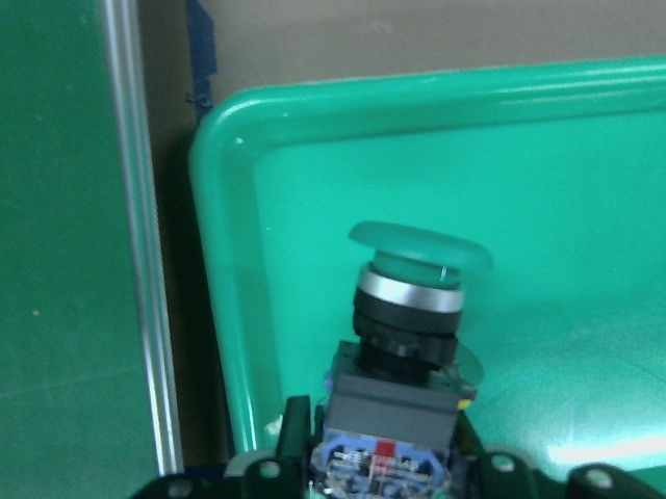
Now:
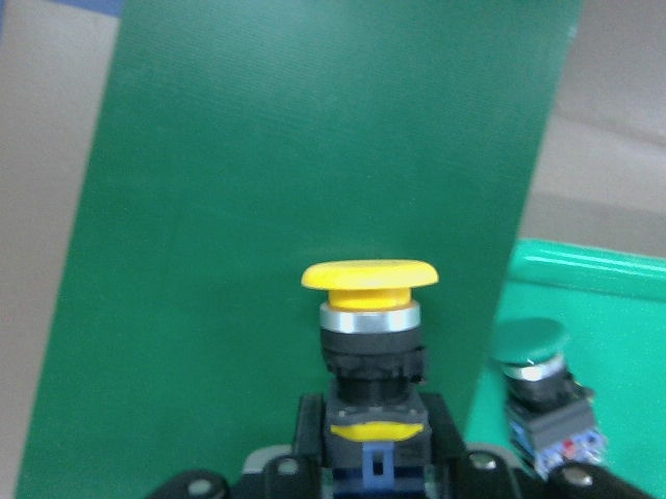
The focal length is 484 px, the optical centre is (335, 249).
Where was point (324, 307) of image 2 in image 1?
moved
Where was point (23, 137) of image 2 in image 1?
out of view
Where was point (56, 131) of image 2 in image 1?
out of view
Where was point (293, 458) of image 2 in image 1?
on the gripper
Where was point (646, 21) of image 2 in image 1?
out of view
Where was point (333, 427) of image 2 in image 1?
moved
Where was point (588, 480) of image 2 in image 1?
on the gripper
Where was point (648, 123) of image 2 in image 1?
out of view
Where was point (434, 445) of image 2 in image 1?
on the gripper
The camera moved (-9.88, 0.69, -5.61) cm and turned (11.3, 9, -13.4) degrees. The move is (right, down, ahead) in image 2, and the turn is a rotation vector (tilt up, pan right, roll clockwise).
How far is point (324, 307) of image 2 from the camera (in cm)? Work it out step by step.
Match in image 1: it moved, so can't triangulate
Estimated depth ≈ 14.0 cm
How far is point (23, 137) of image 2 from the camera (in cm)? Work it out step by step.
Match in image 1: out of view, so can't triangulate
Estimated depth ≈ 21.7 cm
